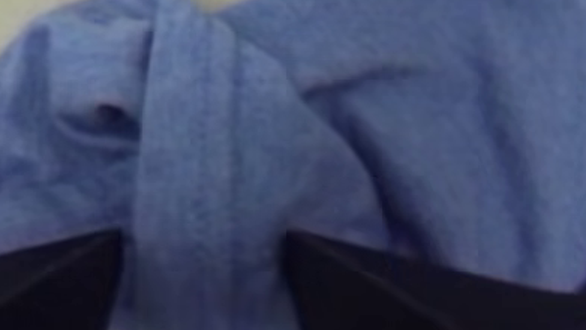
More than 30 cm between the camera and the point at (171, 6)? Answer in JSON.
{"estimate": false}
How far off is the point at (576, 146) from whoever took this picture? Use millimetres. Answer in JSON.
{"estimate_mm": 167}
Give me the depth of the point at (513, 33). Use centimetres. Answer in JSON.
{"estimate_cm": 16.3}
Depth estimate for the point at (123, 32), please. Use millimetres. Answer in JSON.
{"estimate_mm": 128}
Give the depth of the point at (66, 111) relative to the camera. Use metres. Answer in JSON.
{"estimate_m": 0.122}
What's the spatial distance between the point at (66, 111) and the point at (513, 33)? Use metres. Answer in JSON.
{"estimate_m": 0.144}
